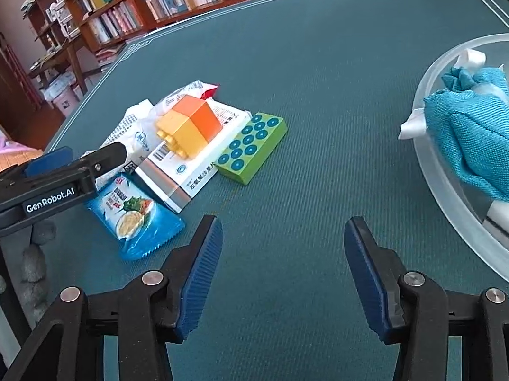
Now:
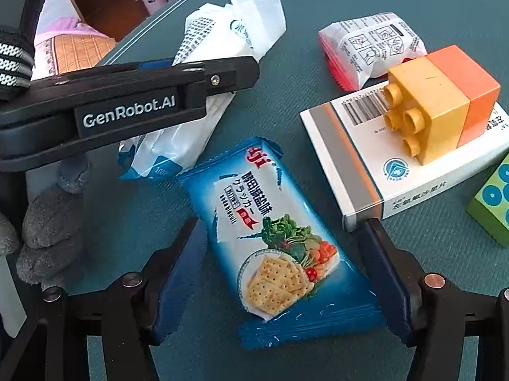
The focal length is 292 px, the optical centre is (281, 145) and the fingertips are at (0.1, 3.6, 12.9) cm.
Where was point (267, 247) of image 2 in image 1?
[125, 211]
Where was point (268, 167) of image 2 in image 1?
[123, 182]
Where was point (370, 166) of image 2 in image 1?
[169, 173]
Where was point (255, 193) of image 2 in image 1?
[119, 194]
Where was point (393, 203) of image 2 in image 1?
[186, 185]
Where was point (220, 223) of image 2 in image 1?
[106, 212]
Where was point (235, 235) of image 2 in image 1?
[112, 214]
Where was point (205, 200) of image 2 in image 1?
[99, 207]
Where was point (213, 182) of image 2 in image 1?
[101, 198]
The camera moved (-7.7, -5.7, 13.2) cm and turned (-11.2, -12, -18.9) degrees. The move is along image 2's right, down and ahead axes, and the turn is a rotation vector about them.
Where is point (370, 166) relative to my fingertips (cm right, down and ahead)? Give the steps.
Match in image 1: (169, 173)
Lens distortion: too large to triangulate
Estimated depth ≈ 11.6 cm
Right of the camera = (x − centre x) × depth / focal length = (370 − 281) × 11.6 / 292 = 3.5 cm
Down from the camera = (y − centre y) × depth / focal length = (166 − 145) × 11.6 / 292 = 0.8 cm
Offset = (right, down, depth) − fingertips = (3.5, 0.8, 11.6) − (0.1, 3.6, 12.9) = (3.4, -2.8, -1.3) cm
Is that point where the fingertips would close? no
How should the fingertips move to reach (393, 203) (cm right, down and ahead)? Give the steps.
Match in image 1: (186, 185)
Lens distortion: too large to triangulate
Estimated depth ≈ 11.0 cm
Right of the camera ≈ 4.5 cm
Down from the camera ≈ 2.3 cm
Offset = (right, down, depth) − fingertips = (4.5, 2.3, 11.0) − (0.1, 3.6, 12.9) = (4.4, -1.3, -1.9) cm
Is that point where the fingertips would close? maybe
